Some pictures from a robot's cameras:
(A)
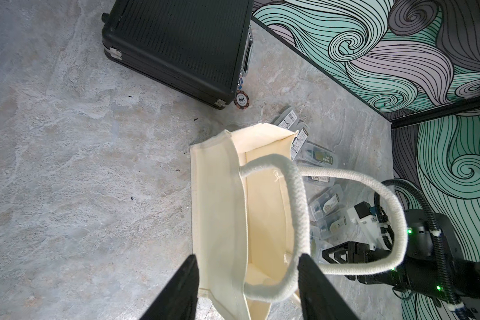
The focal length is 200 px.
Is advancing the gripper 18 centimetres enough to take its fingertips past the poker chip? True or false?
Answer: false
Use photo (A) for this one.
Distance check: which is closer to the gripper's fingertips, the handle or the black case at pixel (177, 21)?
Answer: handle
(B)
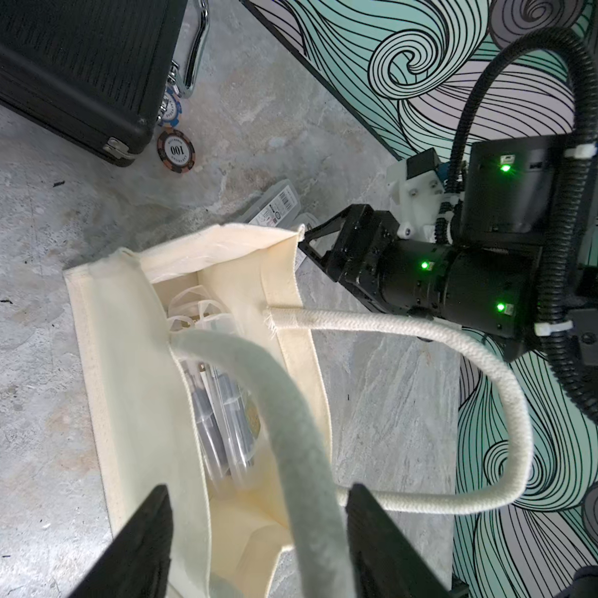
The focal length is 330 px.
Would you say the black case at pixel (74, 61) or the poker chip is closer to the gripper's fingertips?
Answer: black case
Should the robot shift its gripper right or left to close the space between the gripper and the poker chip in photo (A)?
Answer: left
